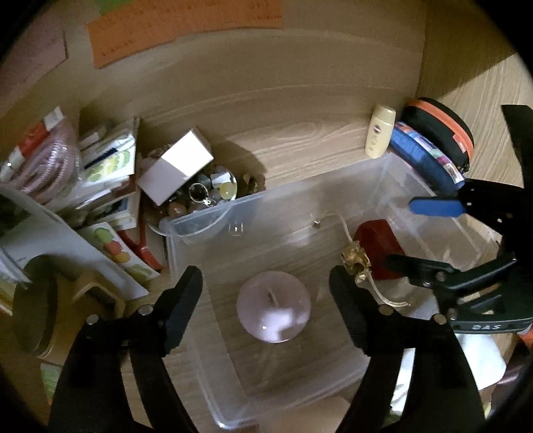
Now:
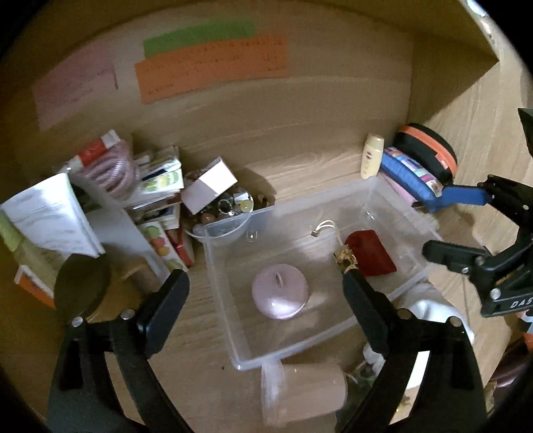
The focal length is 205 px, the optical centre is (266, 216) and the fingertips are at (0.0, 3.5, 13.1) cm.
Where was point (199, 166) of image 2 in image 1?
[167, 141]
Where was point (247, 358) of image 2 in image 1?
[234, 411]
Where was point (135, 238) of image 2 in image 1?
[82, 246]
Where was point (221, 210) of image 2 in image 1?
[194, 198]
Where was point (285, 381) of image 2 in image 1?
out of view
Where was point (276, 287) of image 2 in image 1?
[268, 306]
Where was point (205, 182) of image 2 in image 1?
[171, 162]
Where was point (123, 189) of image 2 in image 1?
[64, 181]
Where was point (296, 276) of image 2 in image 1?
[295, 289]
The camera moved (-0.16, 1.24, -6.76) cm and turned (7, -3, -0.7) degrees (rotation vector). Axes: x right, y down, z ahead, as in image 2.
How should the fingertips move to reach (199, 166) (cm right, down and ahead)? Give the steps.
Same point in image 1: (167, 141)
Lens distortion: too large to triangulate
Depth ≈ 29.2 cm
Right of the camera ≈ -10.1 cm
Down from the camera ≈ -7.5 cm
Offset = (right, down, depth) - fingertips = (-10.1, -7.5, 29.2) - (0.0, 3.5, 13.1) = (-10.1, -11.0, 16.1) cm
Between the fingers? no
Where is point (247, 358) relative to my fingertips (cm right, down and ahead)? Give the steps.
Same point in image 1: (234, 411)
Lens distortion: too large to triangulate
Depth ≈ 12.9 cm
Right of the camera ≈ -1.4 cm
Down from the camera ≈ 11.0 cm
Offset = (right, down, depth) - fingertips = (-1.4, 11.0, 12.9) - (0.0, 3.5, 13.1) = (-1.4, 7.5, -0.2) cm
Between the fingers? no
